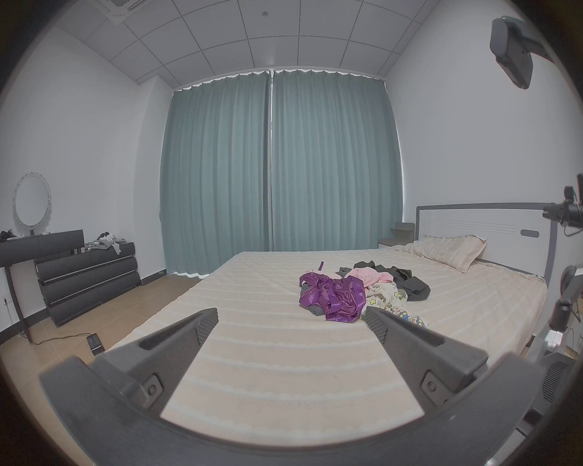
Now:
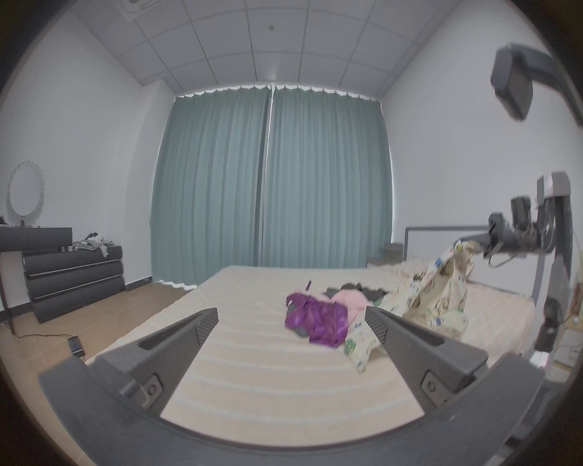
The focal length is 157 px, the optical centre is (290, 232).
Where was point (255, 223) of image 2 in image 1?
[264, 209]
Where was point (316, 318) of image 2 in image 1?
[331, 295]
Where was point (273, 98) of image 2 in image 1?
[272, 83]
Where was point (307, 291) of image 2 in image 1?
[320, 271]
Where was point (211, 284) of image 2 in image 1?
[224, 270]
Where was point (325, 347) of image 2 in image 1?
[342, 323]
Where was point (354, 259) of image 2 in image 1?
[365, 239]
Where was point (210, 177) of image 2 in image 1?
[216, 166]
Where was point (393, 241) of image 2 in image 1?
[404, 221]
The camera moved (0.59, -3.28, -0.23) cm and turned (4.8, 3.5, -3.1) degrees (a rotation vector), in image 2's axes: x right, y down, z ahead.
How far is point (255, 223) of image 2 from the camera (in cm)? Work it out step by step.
Same point in image 1: (264, 209)
Lens distortion: small
Without the rotation = (264, 209) rotated by (-4.8, -3.5, 3.1) degrees = (255, 220)
Shift in y = 220 - 223 = -3 px, too small to triangulate
Depth by eye ~ 178.7 cm
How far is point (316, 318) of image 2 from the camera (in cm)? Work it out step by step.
Same point in image 1: (331, 295)
Lens distortion: too large to triangulate
Depth by eye ~ 50.6 cm
